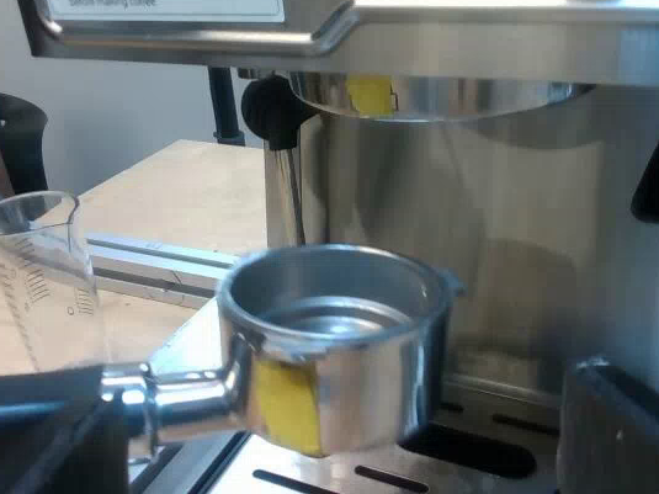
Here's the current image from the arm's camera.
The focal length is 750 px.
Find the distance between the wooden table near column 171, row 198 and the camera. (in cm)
Somewhere near 68.7 centimeters.
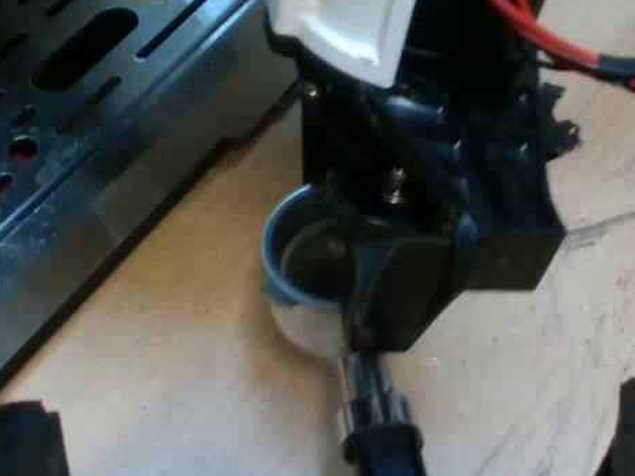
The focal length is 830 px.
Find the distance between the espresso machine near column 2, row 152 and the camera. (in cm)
Somewhere near 30.9 centimeters.
